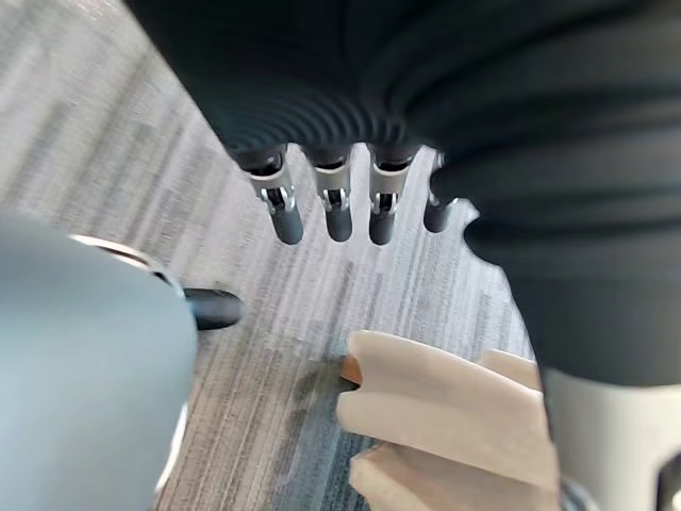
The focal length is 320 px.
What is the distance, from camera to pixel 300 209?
606 mm

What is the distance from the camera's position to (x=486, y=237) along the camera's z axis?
68 millimetres

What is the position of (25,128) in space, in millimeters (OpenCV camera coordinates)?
(-491, -207, 480)

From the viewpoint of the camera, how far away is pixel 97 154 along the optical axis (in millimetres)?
507

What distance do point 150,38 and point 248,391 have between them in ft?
1.80

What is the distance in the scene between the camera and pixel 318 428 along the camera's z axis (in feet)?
1.83

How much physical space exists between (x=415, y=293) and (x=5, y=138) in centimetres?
71.9

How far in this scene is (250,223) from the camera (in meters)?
0.57

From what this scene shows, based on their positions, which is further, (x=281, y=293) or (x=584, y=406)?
(x=281, y=293)

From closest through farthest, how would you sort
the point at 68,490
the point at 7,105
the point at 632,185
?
the point at 632,185
the point at 68,490
the point at 7,105

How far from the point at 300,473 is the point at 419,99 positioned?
0.62 metres

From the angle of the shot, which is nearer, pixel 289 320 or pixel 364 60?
pixel 364 60

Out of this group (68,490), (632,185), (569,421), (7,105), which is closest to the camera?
(632,185)

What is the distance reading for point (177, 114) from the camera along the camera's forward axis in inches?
21.86

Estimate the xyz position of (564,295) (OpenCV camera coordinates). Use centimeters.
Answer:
(4.1, 0.6, 6.1)

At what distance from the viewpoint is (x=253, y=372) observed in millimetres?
540

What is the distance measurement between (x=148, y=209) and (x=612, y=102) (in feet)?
1.96

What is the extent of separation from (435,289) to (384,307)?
0.13 meters

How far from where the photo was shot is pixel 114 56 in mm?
535

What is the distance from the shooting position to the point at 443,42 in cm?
5.2

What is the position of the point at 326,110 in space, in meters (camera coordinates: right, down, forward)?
(-0.005, -0.036, 0.075)

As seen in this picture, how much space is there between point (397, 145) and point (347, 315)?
53.0 cm

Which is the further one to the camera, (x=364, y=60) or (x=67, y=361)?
(x=67, y=361)
